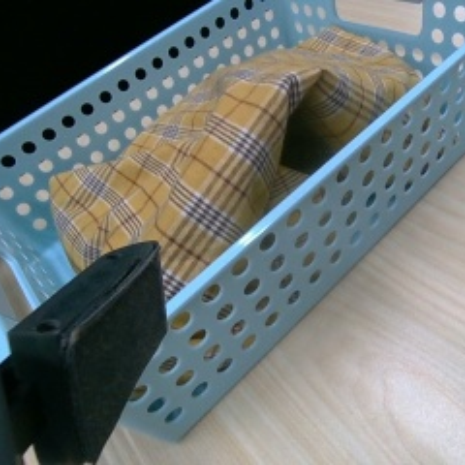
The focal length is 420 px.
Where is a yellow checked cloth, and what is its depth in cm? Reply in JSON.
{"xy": [196, 179], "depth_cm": 16.7}
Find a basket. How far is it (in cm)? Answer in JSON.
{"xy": [239, 305], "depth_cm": 17.8}
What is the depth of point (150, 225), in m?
0.175
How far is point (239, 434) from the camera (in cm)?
19.6
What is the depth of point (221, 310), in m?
0.180
